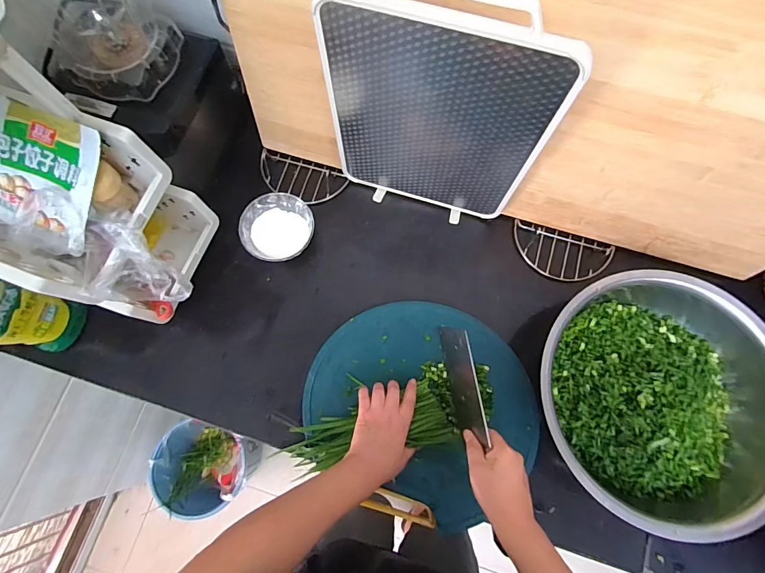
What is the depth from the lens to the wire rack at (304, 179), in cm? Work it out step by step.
Opposite edges: (260, 159), (349, 184)
True span across the view ≈ 17.2 cm
Apparent span = √((349 - 260)² + (184 - 159)²) = 92 px
Focal length ≈ 390 px
Depth = focal length · true span / apparent span = 390 · 17.2 / 92 = 72.9 cm
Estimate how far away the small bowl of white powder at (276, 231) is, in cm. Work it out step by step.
Opposite edges: (238, 227), (314, 227)
True span across the view ≈ 13.3 cm
Apparent span = 314 - 238 = 76 px
Depth = focal length · true span / apparent span = 390 · 13.3 / 76 = 68.2 cm
